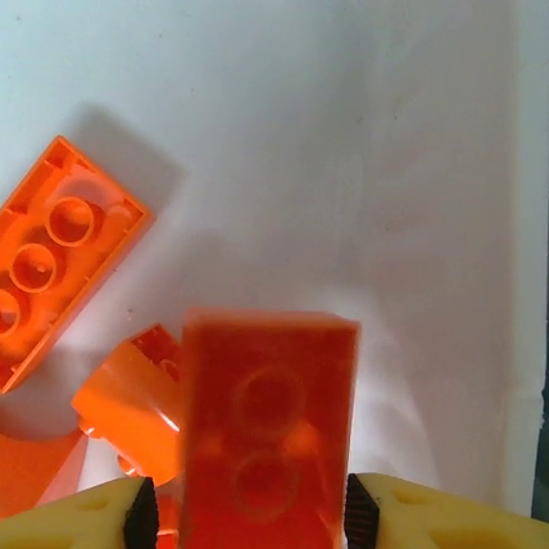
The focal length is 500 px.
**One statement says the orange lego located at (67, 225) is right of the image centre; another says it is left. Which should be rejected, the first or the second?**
the first

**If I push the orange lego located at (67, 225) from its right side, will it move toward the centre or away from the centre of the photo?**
away from the centre

